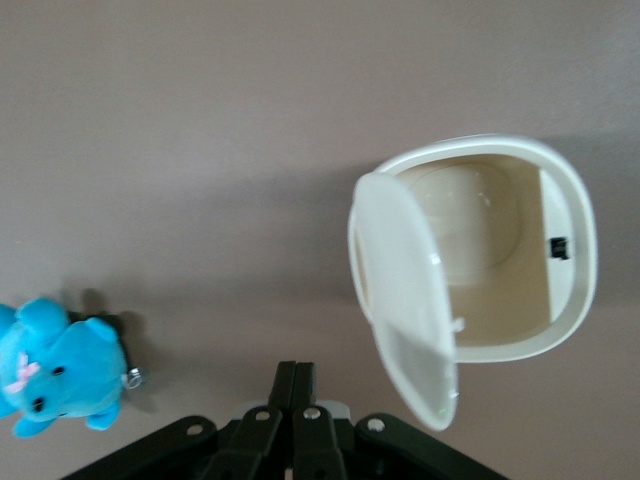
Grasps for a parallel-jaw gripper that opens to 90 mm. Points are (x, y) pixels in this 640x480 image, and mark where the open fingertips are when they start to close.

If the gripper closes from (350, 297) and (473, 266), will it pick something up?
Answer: Yes

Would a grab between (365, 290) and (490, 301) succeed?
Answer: Yes

